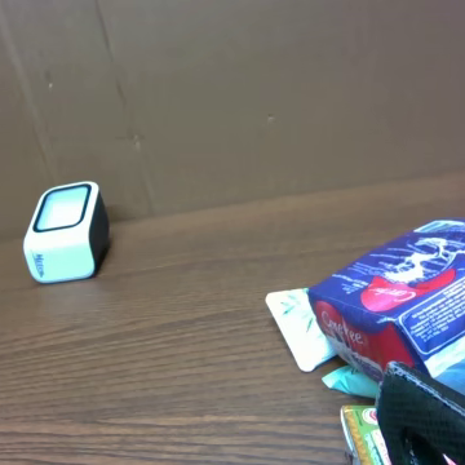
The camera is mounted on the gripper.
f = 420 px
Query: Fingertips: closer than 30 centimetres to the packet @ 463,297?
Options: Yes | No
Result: Yes
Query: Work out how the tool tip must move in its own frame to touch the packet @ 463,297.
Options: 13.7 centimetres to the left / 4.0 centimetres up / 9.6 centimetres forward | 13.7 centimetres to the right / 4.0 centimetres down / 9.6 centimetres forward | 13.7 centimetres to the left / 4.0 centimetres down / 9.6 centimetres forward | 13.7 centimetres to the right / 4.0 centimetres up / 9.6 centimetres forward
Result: 13.7 centimetres to the right / 4.0 centimetres down / 9.6 centimetres forward
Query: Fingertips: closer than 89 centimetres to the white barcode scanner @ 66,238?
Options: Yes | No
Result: Yes
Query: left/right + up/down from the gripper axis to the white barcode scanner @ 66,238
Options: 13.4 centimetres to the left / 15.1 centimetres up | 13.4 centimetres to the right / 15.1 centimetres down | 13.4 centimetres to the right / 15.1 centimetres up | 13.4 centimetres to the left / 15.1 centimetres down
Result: 13.4 centimetres to the left / 15.1 centimetres down
